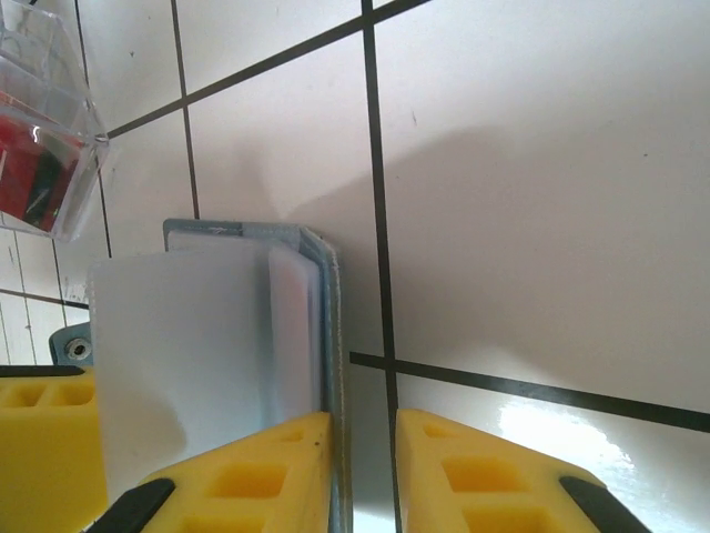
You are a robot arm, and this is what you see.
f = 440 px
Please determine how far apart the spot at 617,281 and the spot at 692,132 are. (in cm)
3.1 centimeters
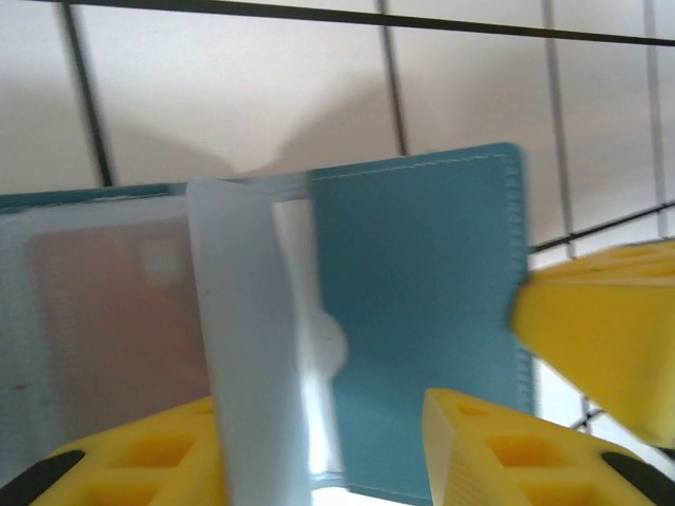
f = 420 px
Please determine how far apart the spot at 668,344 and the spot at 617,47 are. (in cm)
22.0 centimeters
